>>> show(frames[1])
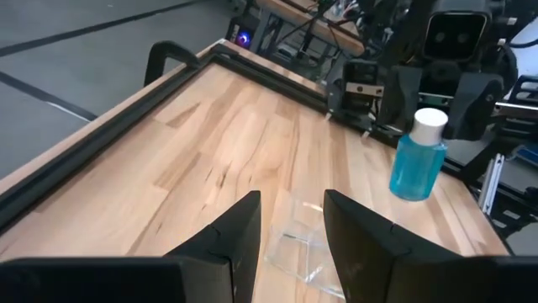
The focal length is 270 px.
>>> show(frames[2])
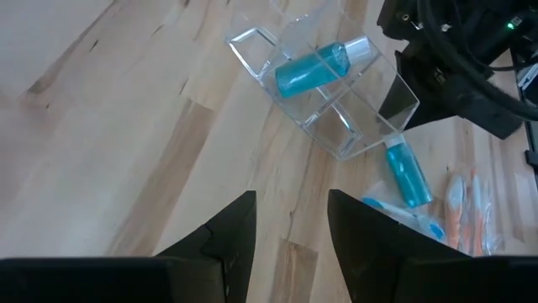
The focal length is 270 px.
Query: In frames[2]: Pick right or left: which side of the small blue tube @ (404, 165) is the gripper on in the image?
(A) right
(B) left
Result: B
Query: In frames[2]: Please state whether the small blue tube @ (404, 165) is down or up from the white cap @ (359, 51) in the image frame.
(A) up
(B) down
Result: B
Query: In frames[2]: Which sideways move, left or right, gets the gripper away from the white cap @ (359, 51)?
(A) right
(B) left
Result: B
